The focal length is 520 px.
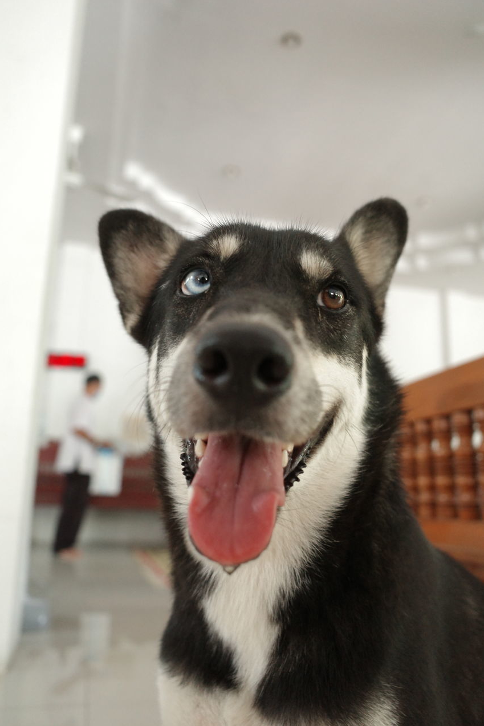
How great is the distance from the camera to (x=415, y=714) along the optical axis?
1.02 metres

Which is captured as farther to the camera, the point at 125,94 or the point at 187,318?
the point at 125,94

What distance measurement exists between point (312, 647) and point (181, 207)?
695 centimetres

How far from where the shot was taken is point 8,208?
7.84 ft

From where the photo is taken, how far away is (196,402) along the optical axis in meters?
0.96

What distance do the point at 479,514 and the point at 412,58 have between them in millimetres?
4236

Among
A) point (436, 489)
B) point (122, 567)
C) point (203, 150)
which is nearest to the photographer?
point (436, 489)

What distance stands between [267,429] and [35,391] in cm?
174

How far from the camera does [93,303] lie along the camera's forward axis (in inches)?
360

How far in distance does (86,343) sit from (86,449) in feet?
12.2

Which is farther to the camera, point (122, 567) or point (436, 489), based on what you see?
point (122, 567)

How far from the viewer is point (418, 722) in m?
1.02

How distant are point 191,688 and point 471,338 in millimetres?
8535

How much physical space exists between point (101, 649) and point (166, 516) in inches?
55.7

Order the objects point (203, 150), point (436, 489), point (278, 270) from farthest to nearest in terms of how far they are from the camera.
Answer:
point (203, 150)
point (436, 489)
point (278, 270)

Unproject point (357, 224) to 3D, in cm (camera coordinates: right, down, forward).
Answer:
(38, -46, 171)

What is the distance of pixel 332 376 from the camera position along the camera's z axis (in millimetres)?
1232

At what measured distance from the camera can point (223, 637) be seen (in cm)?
121

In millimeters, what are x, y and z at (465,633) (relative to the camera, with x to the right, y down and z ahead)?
(550, 667, 1269)

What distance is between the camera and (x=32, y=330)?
2.36 meters

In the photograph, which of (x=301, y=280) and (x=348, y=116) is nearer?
(x=301, y=280)

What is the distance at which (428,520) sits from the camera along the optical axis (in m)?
2.83

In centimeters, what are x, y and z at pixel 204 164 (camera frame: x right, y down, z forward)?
(-47, -250, 650)
